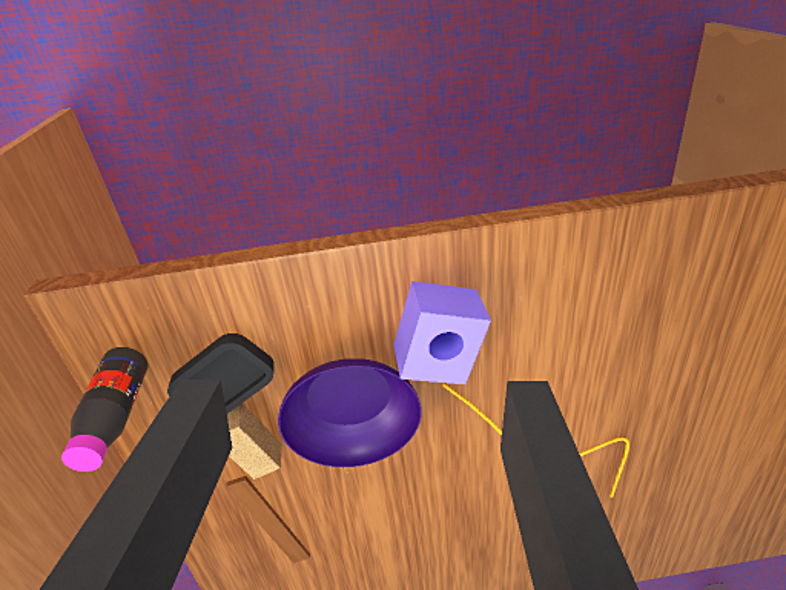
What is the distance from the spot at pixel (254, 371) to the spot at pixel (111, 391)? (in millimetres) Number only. 132
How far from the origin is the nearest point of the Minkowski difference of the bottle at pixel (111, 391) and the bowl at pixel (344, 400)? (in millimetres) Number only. 135
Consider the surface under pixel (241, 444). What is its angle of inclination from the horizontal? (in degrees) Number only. 1
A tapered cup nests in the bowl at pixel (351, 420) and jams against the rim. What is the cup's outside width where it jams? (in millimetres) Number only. 147
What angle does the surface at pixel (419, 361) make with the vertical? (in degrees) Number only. 90
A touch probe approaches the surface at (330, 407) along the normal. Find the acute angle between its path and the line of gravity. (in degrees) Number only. 0
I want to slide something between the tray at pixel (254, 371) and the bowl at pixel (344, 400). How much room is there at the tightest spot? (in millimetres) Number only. 21
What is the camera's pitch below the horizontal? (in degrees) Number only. 56
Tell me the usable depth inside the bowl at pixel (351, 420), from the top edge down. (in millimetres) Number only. 36
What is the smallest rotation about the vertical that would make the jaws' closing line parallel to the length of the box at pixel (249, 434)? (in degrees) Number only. 65
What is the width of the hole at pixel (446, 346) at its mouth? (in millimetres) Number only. 34
